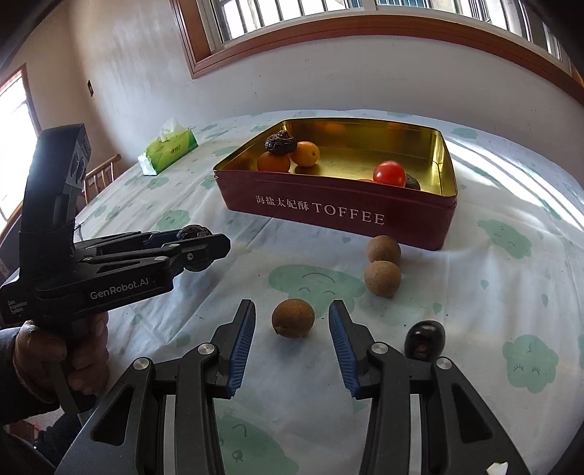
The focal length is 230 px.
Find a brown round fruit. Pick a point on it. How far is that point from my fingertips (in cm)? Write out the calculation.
Where the fingertips would meet: at (292, 311), depth ≈ 12.9 cm
Brown round fruit: at (293, 318), depth ≈ 11.9 cm
Forward = object depth − fingertip depth = 11.9 − 12.9 = -1.0 cm
Right of the fingertips ≈ 0.0 cm
Down from the fingertips ≈ 0.1 cm
Total distance = √(forward² + right² + down²) = √((-1.0)² + 0.0² + 0.1²) = 1.0 cm
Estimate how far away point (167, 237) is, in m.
0.172
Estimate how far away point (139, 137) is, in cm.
130.4
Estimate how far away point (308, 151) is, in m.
0.261
